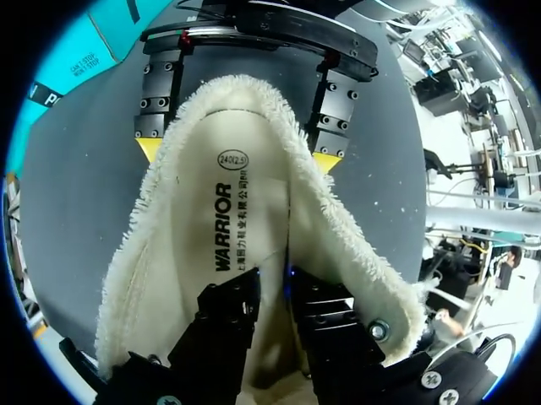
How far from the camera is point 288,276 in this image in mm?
104

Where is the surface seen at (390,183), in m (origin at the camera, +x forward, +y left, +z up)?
(0.156, -0.118, 0.025)

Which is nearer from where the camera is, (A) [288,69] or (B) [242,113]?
(B) [242,113]

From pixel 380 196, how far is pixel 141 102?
20.2cm

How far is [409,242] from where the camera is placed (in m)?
0.170

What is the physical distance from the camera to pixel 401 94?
172 mm

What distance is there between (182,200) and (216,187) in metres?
0.021

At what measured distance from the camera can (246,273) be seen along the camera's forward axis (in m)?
0.095

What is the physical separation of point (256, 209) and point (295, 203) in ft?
0.074

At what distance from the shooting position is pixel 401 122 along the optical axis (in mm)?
166

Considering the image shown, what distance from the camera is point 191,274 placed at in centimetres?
9.0

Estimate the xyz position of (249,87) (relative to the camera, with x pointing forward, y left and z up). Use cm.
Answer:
(7.2, 1.3, 5.9)

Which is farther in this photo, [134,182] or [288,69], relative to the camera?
[288,69]

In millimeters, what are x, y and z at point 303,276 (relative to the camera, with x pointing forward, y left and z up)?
(92, -15, -38)

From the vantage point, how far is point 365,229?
147mm

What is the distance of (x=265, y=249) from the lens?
104mm

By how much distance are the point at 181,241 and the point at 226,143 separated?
0.197 ft

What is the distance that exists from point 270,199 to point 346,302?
0.223 feet

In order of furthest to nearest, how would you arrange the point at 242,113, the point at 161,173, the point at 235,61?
the point at 235,61
the point at 242,113
the point at 161,173

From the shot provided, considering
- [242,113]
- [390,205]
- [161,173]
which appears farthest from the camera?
[390,205]

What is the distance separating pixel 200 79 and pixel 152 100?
0.201 feet

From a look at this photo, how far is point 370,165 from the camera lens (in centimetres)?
14.8
